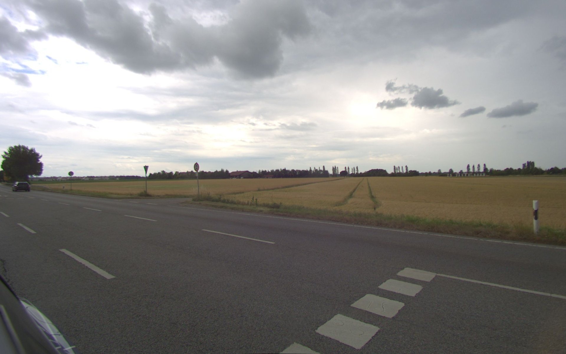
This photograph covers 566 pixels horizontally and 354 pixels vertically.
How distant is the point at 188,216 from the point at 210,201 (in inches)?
348

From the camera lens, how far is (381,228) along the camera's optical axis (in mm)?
9109

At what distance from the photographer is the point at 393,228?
9234mm

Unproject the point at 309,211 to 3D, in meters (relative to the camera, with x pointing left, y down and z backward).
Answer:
(-1.45, 1.62, -13.79)

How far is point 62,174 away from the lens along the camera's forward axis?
39884 mm

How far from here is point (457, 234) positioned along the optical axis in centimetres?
801

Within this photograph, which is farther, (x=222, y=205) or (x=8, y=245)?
(x=222, y=205)

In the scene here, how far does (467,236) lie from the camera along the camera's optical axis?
7.95m

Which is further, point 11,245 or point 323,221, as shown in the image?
point 323,221

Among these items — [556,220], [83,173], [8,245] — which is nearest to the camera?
[8,245]

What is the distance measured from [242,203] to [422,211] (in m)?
11.3

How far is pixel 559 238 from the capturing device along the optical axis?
7012 mm

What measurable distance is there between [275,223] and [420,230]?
4573 millimetres

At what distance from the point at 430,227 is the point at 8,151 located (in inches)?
4162

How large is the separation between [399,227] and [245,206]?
1026 centimetres

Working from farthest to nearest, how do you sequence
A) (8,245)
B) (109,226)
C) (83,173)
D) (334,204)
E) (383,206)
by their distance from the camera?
(83,173) > (334,204) > (383,206) > (109,226) > (8,245)

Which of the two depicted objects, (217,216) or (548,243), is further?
(217,216)

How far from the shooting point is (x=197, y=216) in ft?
41.0

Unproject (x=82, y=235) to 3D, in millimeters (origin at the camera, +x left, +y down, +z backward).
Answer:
(5345, 1574, -7994)

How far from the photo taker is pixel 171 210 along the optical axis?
15706 mm

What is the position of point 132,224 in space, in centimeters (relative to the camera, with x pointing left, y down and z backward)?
(509, 162, -1022)

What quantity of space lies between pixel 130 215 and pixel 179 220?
3324 millimetres

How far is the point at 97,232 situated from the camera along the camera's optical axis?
8418 millimetres
